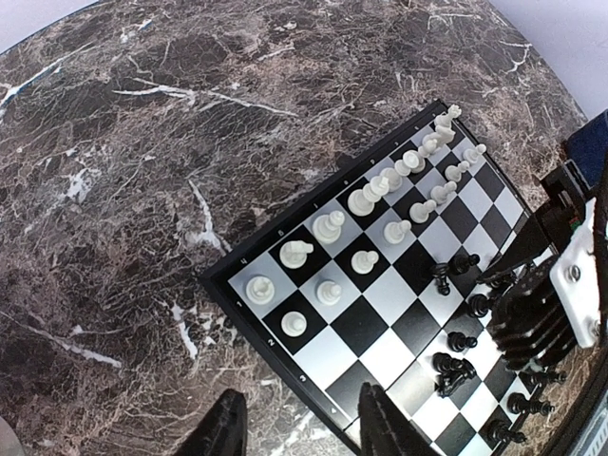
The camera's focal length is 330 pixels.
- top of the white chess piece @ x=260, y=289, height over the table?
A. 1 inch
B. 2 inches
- A
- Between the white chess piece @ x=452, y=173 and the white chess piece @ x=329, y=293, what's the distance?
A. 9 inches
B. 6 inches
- B
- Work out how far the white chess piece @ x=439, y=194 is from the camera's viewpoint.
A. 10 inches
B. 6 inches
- A
